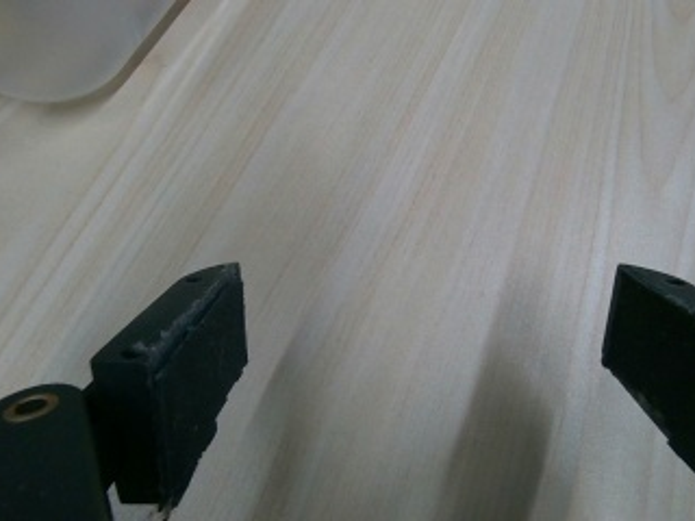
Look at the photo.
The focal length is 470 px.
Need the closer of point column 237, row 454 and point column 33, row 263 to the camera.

Point column 237, row 454.

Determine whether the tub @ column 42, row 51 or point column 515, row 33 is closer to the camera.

The tub @ column 42, row 51.

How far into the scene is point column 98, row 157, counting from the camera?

About 14.7 centimeters.

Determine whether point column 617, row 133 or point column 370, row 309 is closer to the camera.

Point column 370, row 309.

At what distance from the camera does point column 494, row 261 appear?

About 13.1 centimeters.

